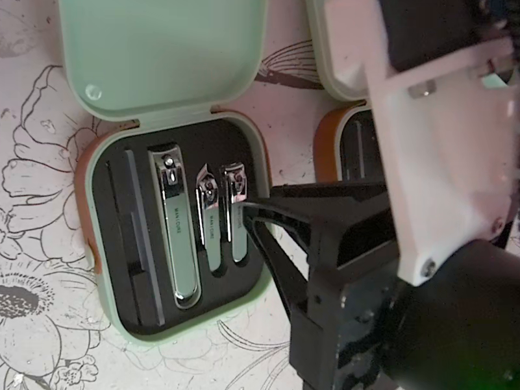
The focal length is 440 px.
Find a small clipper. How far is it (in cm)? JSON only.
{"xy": [166, 158], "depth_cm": 22.9}
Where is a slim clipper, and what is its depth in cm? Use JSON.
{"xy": [231, 172], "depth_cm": 25.2}
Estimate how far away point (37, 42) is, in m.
0.208
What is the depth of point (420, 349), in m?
0.141
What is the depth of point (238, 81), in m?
0.242
